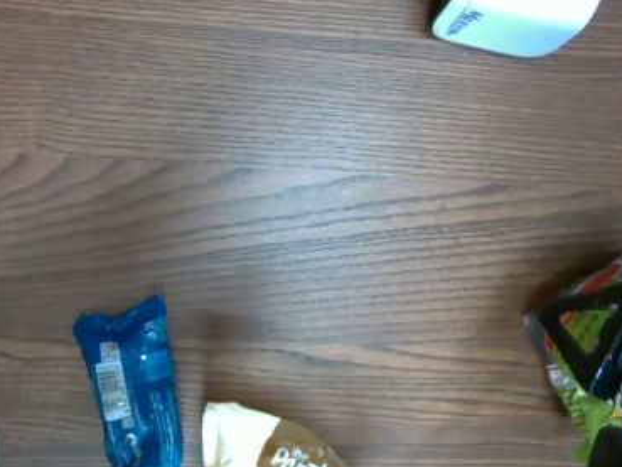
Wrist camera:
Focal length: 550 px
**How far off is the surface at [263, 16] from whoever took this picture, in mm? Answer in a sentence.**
From the viewpoint of this photo, the surface at [263, 16] is 375 mm away.

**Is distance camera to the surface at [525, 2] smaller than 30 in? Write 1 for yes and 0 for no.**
1

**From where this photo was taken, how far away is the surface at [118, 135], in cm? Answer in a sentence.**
From the lens, the surface at [118, 135] is about 36.1 cm away.

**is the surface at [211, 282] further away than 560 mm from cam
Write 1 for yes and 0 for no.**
0

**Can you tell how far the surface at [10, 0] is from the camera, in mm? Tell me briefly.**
The depth of the surface at [10, 0] is 350 mm.

